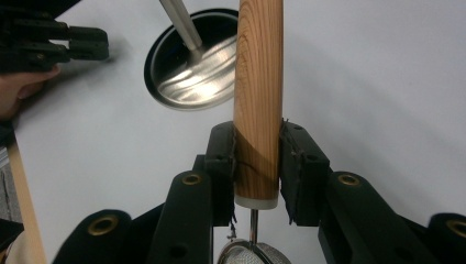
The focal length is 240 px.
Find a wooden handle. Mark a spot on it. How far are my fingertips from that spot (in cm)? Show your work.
Where the fingertips would meet: at (251, 145), depth ≈ 11.2 cm
Wooden handle: at (259, 44), depth ≈ 9.6 cm
Forward = object depth − fingertip depth = 9.6 − 11.2 = -1.6 cm
Right of the fingertips ≈ 0.2 cm
Down from the fingertips ≈ -4.1 cm
Total distance = √(forward² + right² + down²) = √((-1.6)² + 0.2² + (-4.1)²) = 4.4 cm
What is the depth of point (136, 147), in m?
0.252
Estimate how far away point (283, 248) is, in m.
0.182
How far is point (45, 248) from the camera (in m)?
0.232
